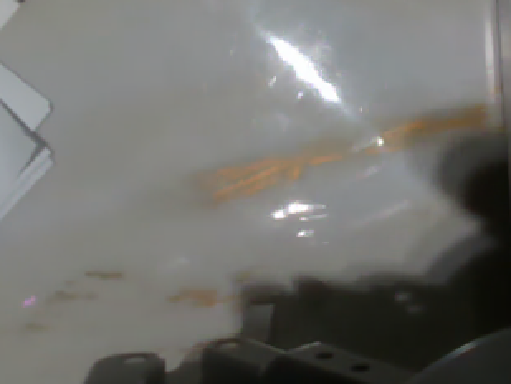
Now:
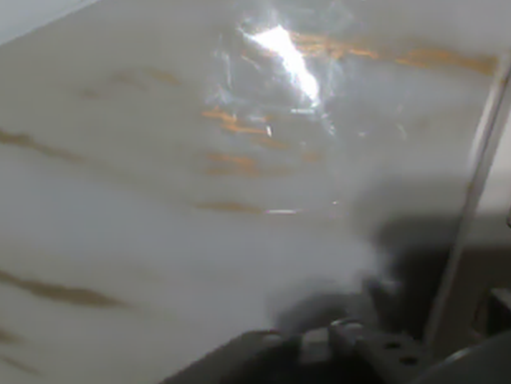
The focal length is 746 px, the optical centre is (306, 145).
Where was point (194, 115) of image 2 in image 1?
[160, 305]
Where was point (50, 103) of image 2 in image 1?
out of view
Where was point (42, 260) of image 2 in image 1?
out of view
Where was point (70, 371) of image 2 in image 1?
out of view
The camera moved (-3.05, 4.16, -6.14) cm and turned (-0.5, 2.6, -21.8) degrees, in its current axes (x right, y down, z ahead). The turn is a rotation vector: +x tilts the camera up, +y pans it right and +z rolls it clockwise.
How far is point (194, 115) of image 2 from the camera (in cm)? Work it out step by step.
Same point in image 1: (160, 305)
Lens distortion: small
Corrected for the turn = (160, 305) rotated by (0.5, -2.6, 21.8) degrees = (77, 227)
Parallax in x = 77 − 194 = -117 px
Pixels from centre = 77 − 306 = -229 px
Depth = (focal length × move right − pixels from centre × move ahead) / parallax = (746 × (-3.05) − (-229) × (-6.14)) / (-117) = (-2275.3 − 1406.06) / (-117) = -3681.36 / (-117) = 31.5 cm
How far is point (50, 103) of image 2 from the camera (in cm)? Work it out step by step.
Same point in image 1: out of view, so can't triangulate
Estimated depth ≈ 32.1 cm
